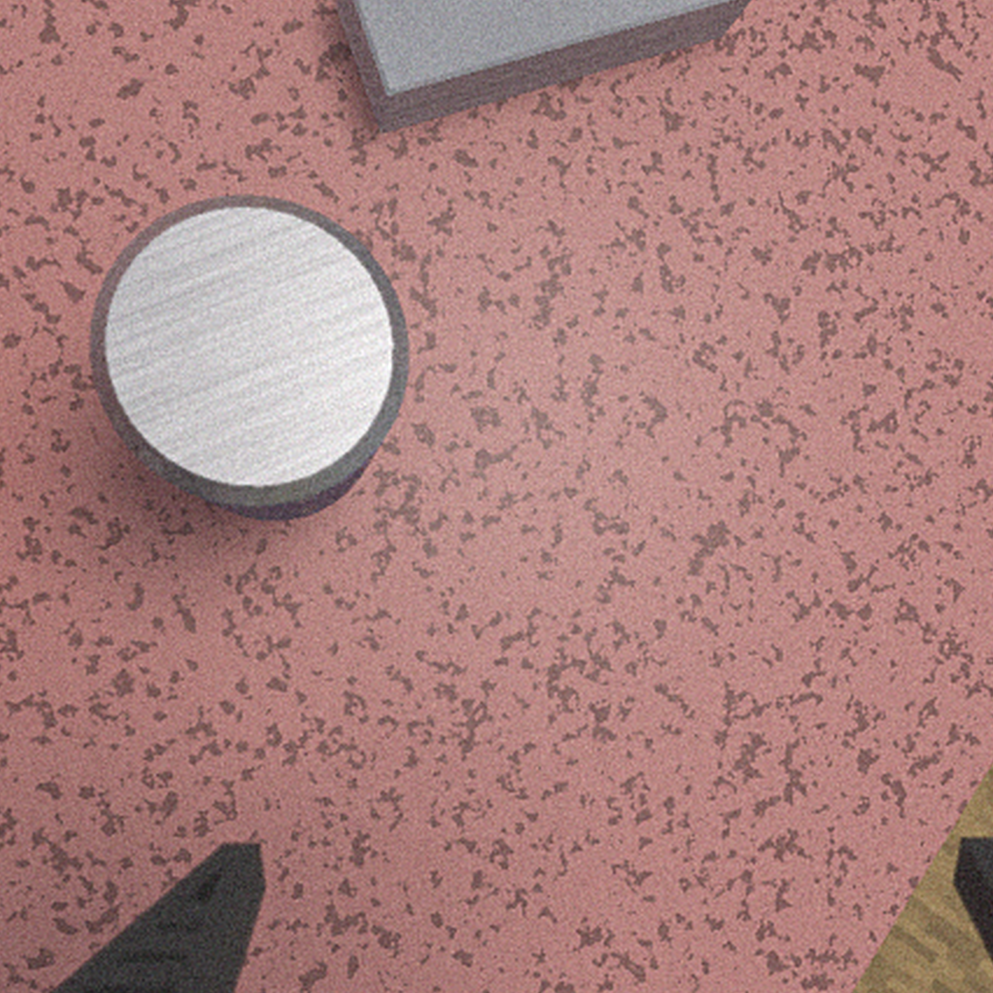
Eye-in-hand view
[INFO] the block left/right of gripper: left
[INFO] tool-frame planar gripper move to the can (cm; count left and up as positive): (+7, +4)
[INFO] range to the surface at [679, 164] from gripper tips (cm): 29
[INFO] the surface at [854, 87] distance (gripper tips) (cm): 33
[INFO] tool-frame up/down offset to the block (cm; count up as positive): +10
